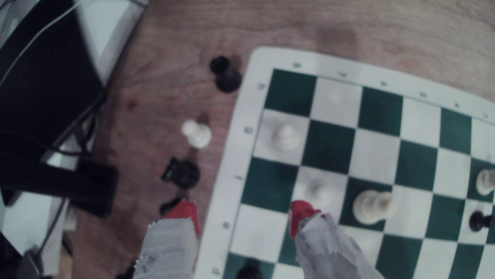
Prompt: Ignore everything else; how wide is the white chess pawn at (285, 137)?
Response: approx. 20 mm

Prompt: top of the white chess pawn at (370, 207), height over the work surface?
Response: approx. 60 mm

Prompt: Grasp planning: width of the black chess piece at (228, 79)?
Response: approx. 18 mm

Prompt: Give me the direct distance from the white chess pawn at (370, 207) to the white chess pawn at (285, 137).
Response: approx. 84 mm

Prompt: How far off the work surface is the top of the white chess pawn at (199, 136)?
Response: approx. 30 mm

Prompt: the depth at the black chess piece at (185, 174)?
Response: approx. 230 mm

